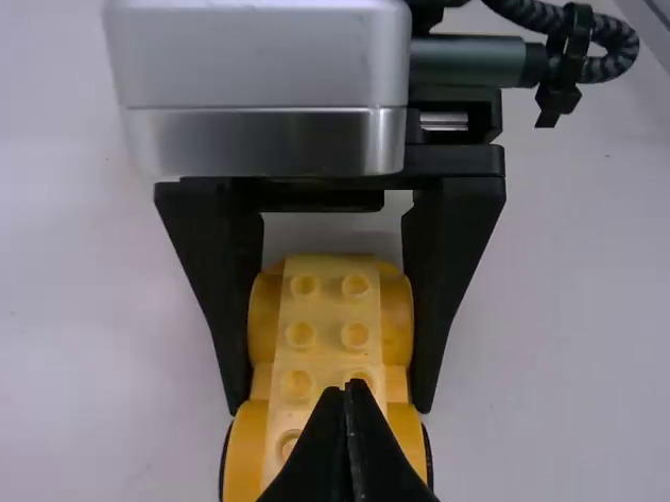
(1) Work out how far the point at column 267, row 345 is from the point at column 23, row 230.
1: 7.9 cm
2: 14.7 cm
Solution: 2
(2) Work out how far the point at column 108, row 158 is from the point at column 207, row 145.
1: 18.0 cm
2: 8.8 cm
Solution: 1
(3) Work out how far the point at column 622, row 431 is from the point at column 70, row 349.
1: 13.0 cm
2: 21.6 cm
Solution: 2
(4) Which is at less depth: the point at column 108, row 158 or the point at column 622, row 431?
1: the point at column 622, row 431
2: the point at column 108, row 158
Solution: 1
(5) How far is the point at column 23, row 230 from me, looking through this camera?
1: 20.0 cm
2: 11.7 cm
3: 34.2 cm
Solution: 1
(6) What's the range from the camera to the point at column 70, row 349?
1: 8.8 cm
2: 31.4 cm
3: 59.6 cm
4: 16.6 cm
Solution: 4
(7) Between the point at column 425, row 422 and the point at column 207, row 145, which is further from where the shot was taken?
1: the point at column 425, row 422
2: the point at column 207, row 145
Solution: 1
